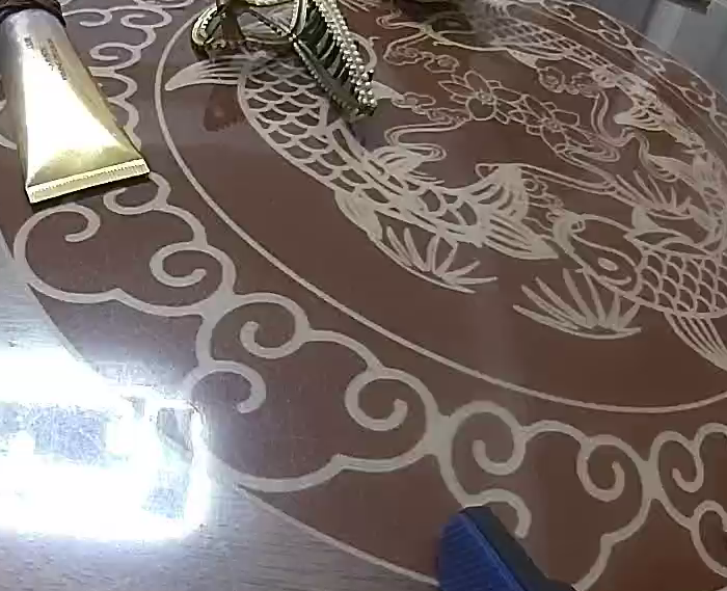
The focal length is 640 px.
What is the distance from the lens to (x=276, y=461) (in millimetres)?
113

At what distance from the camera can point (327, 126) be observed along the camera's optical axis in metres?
0.180

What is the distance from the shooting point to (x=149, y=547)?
97mm

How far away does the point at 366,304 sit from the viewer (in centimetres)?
14.1

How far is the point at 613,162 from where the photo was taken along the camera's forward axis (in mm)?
207

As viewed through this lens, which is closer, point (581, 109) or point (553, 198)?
point (553, 198)

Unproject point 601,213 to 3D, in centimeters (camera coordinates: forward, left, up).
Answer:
(18.6, -7.4, 2.5)

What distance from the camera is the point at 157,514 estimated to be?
101mm

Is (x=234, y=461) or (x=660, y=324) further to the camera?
(x=660, y=324)

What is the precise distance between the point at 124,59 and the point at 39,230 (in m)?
0.079

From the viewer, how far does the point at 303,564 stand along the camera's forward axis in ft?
0.337

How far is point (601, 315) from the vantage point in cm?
15.9

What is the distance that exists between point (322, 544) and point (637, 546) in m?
0.069

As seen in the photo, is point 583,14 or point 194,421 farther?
point 583,14

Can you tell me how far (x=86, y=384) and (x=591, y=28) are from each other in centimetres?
28.5

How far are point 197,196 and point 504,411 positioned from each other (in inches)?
3.41

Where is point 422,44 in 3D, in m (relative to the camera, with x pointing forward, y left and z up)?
(0.228, -0.026, 0.092)
